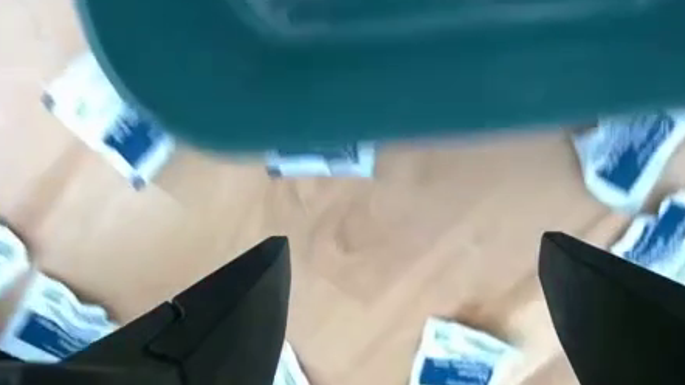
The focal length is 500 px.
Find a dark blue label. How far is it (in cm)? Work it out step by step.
Location: (445, 373)
Edge pixels: (422, 371), (490, 377)
Size in pixels = √((490 - 422)² + (377 - 371)²) = 68 px
Actual size ≈ 3.5 cm
Depth = focal length × actual size / size in pixels = 500 × 3.5 / 68 = 25.7 cm
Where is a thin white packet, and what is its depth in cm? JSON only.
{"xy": [673, 242], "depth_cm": 22.7}
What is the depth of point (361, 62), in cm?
17.7
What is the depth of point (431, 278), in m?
0.231
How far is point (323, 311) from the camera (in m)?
0.236
